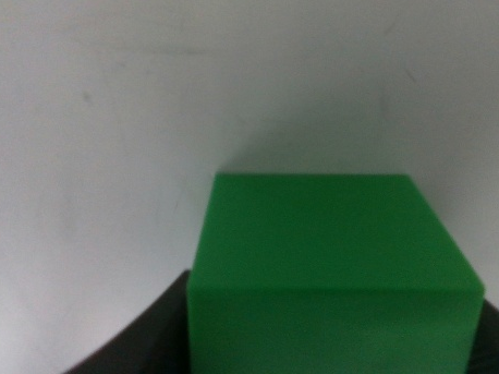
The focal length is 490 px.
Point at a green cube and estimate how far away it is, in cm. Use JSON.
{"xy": [336, 288], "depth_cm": 8.5}
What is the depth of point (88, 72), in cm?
11.1
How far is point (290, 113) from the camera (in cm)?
11.7
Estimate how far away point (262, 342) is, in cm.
8.9
